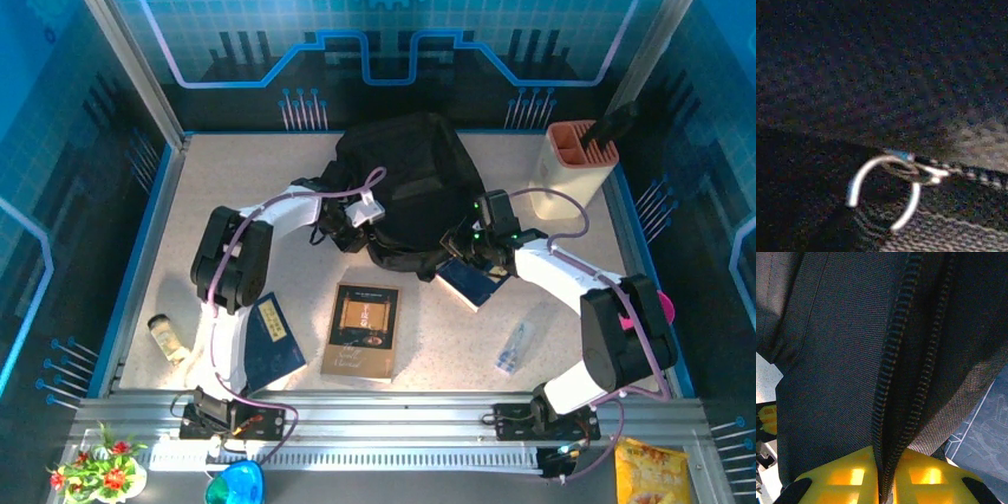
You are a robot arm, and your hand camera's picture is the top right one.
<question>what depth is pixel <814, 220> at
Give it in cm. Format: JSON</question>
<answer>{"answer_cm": 9.0}</answer>
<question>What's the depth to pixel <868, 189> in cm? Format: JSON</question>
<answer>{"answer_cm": 8.8}</answer>
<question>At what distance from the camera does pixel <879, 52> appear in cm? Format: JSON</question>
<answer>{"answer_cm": 5.7}</answer>
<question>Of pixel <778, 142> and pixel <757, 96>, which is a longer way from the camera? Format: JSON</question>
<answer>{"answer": "pixel <778, 142>"}</answer>
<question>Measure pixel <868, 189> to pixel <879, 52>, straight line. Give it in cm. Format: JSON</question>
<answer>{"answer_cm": 3.8}</answer>
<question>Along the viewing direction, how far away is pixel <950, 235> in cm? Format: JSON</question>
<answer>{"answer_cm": 9.1}</answer>
